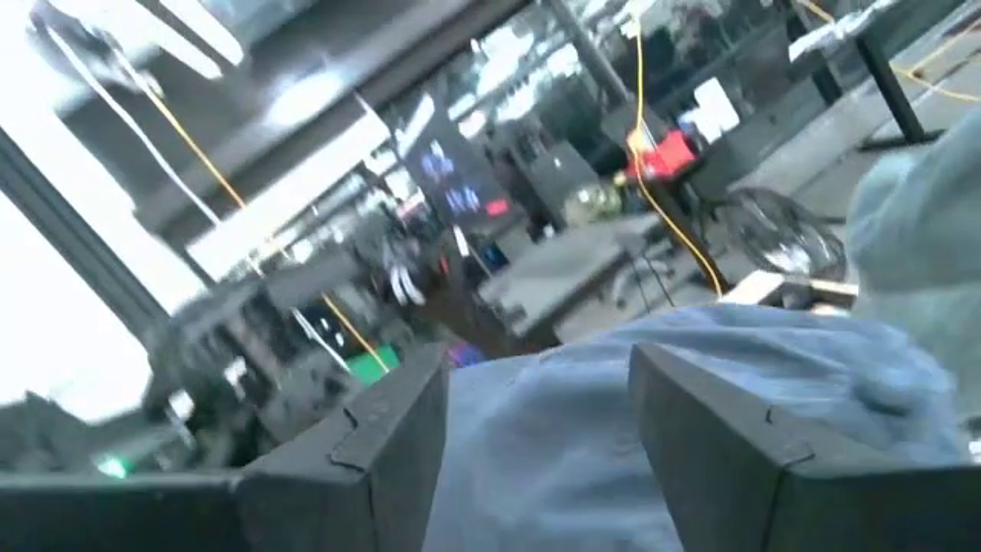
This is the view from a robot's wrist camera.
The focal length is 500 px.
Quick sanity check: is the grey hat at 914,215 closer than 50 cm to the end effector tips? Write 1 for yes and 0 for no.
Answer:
1
